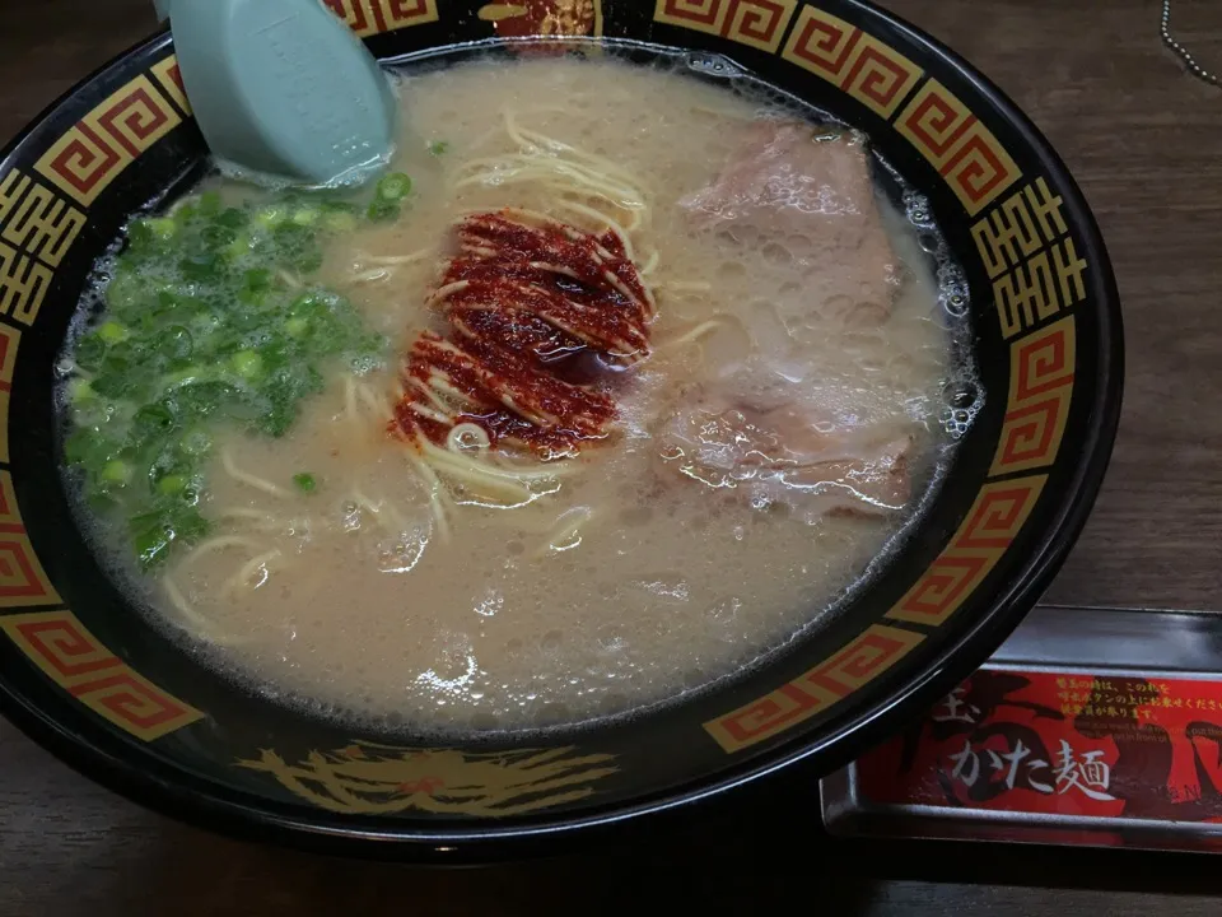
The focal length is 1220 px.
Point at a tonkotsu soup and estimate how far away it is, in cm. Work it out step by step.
Location: (522, 399)
Edge pixels: (77, 488), (948, 316)
Size in pixels = √((948 − 77)² + (488 − 316)²) = 888 px
Real size ≈ 16.5 cm
Depth = focal length × real size ÷ size in pixels = 1220 × 16.5 ÷ 888 = 22.7 cm
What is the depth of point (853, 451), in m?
0.216
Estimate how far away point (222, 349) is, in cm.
23.3
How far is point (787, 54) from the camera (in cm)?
26.5
